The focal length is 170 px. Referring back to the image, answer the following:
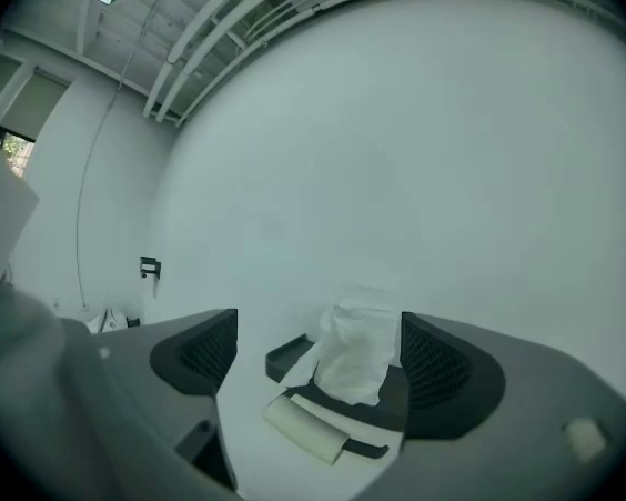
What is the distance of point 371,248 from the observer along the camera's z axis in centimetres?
21.4

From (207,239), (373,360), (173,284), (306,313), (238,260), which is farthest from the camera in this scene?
(173,284)

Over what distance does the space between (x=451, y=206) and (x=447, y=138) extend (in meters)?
0.108

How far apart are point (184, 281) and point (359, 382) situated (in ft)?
2.089

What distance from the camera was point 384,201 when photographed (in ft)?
0.695

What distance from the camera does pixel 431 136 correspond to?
183 mm

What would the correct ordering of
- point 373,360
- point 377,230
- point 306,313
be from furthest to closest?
point 306,313 > point 377,230 > point 373,360

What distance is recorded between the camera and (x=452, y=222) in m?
0.165

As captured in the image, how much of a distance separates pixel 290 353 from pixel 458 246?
0.806ft

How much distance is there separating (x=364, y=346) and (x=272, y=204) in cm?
29.0

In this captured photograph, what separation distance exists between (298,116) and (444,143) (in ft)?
1.086

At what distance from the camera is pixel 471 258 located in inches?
5.90

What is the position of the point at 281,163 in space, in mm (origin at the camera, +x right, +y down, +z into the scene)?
(-70, -187, 332)

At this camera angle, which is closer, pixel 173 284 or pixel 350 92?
pixel 350 92

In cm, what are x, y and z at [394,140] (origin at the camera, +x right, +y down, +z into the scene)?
(12.7, -16.8, 21.2)

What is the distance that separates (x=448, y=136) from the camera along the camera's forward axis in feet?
0.553

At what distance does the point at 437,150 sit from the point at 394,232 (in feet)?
0.451

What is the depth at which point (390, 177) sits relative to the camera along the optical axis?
8.32 inches

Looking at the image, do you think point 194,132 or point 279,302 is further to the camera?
point 194,132

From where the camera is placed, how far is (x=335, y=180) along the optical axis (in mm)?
256

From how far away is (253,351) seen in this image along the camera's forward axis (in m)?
0.296

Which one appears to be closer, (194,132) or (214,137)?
(214,137)

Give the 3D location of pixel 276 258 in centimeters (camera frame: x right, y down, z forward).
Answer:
(-6.4, 1.4, 29.6)
